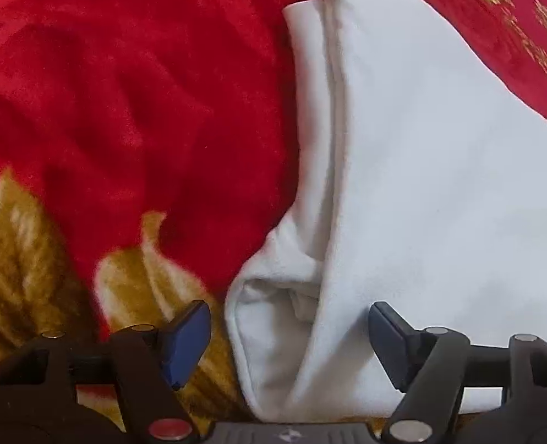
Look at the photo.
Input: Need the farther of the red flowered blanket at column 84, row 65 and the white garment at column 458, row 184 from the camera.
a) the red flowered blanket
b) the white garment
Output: b
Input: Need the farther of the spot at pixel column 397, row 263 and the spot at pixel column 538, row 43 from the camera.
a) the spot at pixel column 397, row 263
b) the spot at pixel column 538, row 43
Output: b
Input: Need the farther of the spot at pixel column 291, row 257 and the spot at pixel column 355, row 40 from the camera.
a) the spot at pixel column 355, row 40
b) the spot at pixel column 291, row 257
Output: a
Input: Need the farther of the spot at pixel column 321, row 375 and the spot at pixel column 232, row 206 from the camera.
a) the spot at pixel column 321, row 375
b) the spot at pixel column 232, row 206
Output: b
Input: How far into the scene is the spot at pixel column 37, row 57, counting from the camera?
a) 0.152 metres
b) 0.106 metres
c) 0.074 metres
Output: a
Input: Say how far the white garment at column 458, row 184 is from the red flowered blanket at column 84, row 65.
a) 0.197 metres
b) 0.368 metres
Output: a
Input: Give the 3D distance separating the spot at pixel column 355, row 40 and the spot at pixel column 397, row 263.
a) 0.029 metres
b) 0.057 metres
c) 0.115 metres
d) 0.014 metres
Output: c
